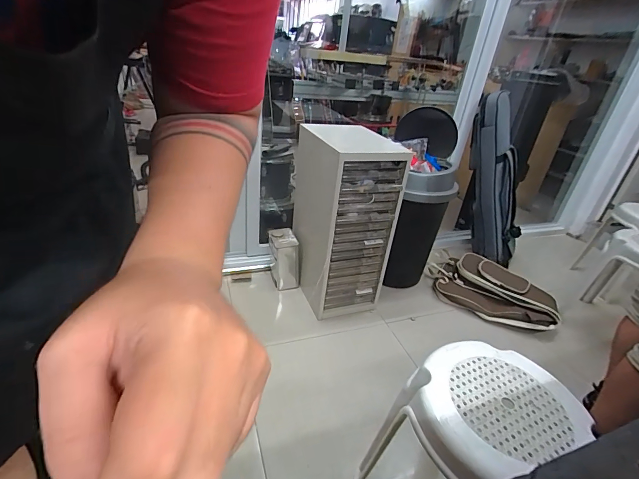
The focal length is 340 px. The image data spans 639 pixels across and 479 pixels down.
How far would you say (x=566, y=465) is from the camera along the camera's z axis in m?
0.221

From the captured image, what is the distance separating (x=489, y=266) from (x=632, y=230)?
1.906 feet

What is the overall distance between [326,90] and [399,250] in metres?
0.891

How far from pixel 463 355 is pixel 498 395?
0.107m

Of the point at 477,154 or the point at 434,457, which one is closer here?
the point at 434,457

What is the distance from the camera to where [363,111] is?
192.7 cm

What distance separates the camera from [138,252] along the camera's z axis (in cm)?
21.5

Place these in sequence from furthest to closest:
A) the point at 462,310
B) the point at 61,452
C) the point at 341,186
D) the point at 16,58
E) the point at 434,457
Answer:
the point at 462,310 → the point at 341,186 → the point at 434,457 → the point at 16,58 → the point at 61,452

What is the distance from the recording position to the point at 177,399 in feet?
0.383

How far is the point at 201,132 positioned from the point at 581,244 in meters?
2.476

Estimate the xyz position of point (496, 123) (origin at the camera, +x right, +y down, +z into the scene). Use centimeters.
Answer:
(85.0, -55.9, 162.2)

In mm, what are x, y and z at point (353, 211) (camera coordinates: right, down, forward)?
(127, -104, 1235)

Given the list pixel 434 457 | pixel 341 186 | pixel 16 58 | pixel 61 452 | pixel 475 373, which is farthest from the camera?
pixel 341 186

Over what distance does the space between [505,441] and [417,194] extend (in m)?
0.935

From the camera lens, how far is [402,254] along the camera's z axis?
1.622 meters

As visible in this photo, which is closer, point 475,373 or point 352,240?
point 475,373

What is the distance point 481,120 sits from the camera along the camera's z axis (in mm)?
1662

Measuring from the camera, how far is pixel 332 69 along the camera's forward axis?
1639 millimetres

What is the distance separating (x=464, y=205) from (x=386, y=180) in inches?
53.00

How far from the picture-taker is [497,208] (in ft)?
5.738

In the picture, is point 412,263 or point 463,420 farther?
point 412,263

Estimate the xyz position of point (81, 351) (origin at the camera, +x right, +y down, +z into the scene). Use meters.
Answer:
(-0.096, 0.045, 0.137)

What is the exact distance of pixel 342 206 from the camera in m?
1.225
